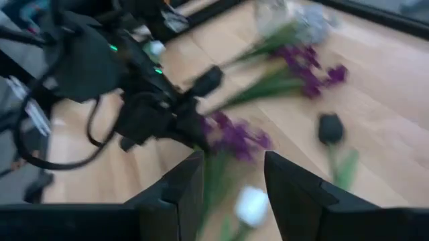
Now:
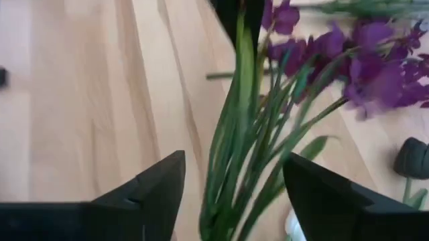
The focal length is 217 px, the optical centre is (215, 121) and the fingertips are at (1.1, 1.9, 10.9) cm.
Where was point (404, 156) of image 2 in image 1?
[321, 129]
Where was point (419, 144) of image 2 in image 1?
[327, 115]
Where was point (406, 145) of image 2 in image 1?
[318, 120]
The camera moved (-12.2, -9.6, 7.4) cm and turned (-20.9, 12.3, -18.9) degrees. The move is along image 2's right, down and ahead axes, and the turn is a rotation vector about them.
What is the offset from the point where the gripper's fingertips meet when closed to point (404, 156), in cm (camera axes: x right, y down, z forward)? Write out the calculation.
Match in image 1: (321, 129)
Lens distortion: small
Without the rotation = (321, 129) rotated by (20.9, -12.3, 18.9) degrees = (275, 77)
Parallax in x = 275 - 404 = -129 px
Pixels from centre = 275 - 215 = 60 px
Depth = (focal length * move right - pixels from centre * move ahead) / parallax = (217 * (-12.2) - 60 * 7.4) / (-129) = (-2647.4 - 444) / (-129) = -3091.4 / (-129) = 24.0 cm
Right of the camera ≈ 21.2 cm
Down from the camera ≈ 4.0 cm
Offset = (right, down, depth) - fingertips = (21.2, 4.0, 24.0) - (1.1, 1.9, 10.9) = (20.1, 2.1, 13.1) cm
Between the fingers? no
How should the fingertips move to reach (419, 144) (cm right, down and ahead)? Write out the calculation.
Match in image 1: (327, 115)
Lens distortion: small
Without the rotation = (327, 115) rotated by (20.9, -12.3, 18.9) degrees = (286, 66)
Parallax in x = 286 - 419 = -133 px
Pixels from centre = 286 - 215 = 71 px
Depth = (focal length * move right - pixels from centre * move ahead) / parallax = (217 * (-12.2) - 71 * 7.4) / (-133) = (-2647.4 - 525.4) / (-133) = -3172.8 / (-133) = 23.9 cm
Right of the camera ≈ 22.8 cm
Down from the camera ≈ 2.5 cm
Offset = (right, down, depth) - fingertips = (22.8, 2.5, 23.9) - (1.1, 1.9, 10.9) = (21.7, 0.6, 13.0) cm
Between the fingers? no
